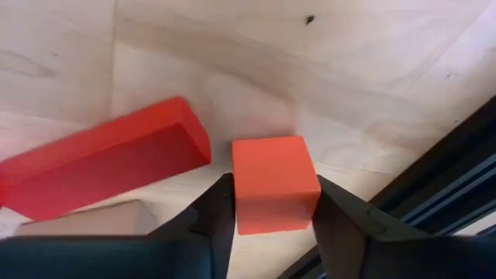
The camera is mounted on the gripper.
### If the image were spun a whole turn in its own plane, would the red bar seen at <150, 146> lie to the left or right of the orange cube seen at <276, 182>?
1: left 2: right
1

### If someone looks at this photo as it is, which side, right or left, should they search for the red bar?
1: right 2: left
2

